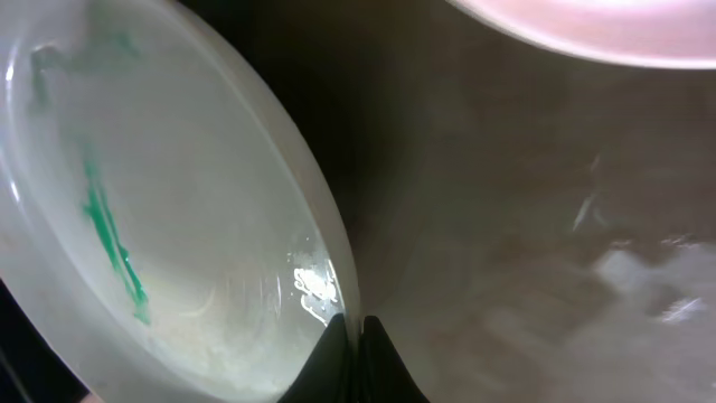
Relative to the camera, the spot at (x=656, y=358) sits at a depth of 11 cm.
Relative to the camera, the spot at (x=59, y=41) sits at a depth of 11 cm.
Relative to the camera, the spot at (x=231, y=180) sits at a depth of 11 cm.
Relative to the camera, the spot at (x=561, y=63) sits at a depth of 10 cm.
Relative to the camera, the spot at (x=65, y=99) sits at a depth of 13 cm.
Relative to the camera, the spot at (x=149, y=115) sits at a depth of 11 cm.
